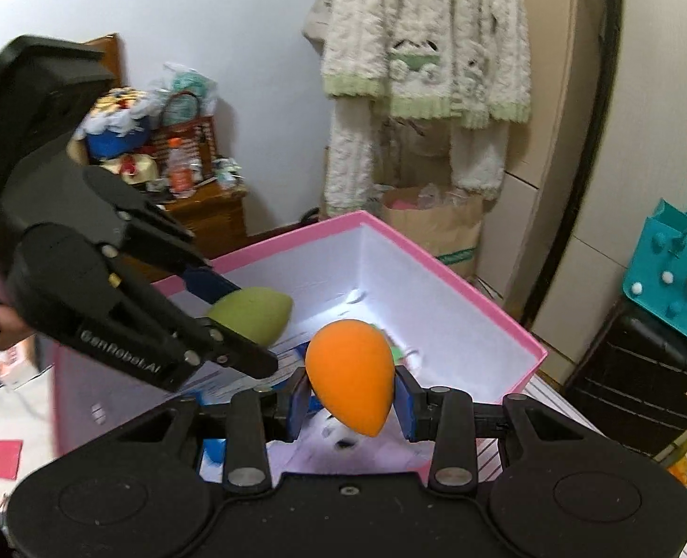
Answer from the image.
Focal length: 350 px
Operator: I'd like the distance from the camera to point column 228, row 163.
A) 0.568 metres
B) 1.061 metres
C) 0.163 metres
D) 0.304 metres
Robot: B) 1.061 metres
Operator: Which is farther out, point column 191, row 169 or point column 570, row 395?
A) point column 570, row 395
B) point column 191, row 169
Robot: B) point column 191, row 169
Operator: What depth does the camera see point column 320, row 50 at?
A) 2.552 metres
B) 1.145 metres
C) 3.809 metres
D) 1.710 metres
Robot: B) 1.145 metres
